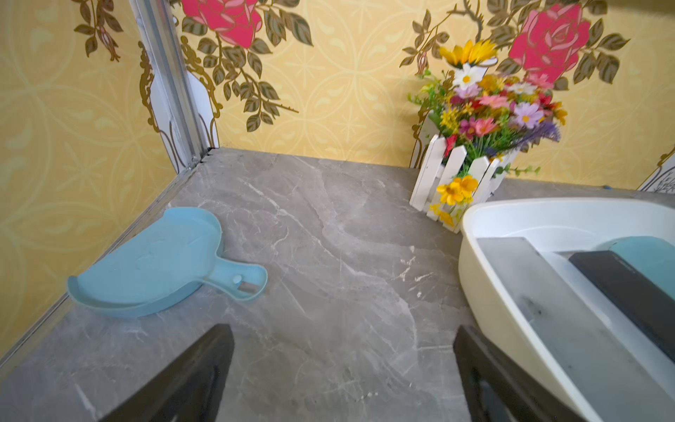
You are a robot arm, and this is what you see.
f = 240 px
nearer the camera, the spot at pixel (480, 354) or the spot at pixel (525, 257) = The spot at pixel (480, 354).
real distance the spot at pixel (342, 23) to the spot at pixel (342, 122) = 15.4 cm.
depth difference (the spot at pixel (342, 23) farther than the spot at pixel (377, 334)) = 15.0 cm.
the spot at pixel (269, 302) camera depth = 25.8 cm.
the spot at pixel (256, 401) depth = 19.4 cm.
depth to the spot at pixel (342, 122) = 48.5 cm.
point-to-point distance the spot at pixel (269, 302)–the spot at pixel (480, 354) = 22.7 cm.
